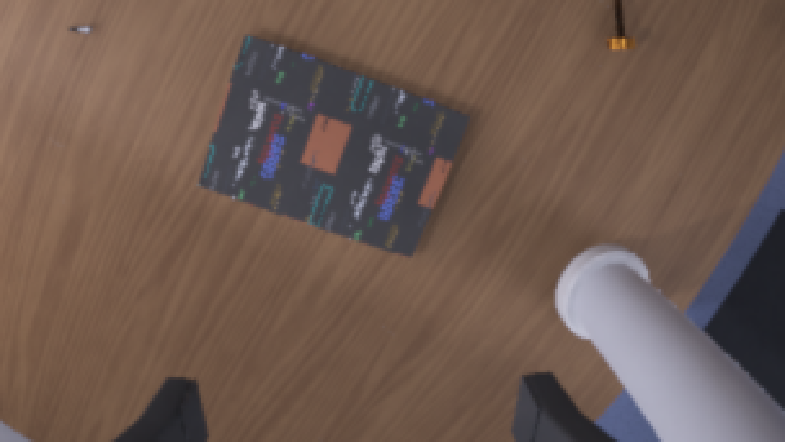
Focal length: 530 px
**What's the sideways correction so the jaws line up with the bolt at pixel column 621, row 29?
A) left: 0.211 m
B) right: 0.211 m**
B

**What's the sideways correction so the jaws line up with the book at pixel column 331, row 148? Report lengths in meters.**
Left: 0.019 m.

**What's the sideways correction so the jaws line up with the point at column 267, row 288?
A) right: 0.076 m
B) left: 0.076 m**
B

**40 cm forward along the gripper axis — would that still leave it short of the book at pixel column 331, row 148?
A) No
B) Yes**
A

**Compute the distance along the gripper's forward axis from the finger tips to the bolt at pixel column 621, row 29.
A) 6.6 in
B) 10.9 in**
B

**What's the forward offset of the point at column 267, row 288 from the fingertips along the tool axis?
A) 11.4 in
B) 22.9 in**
A

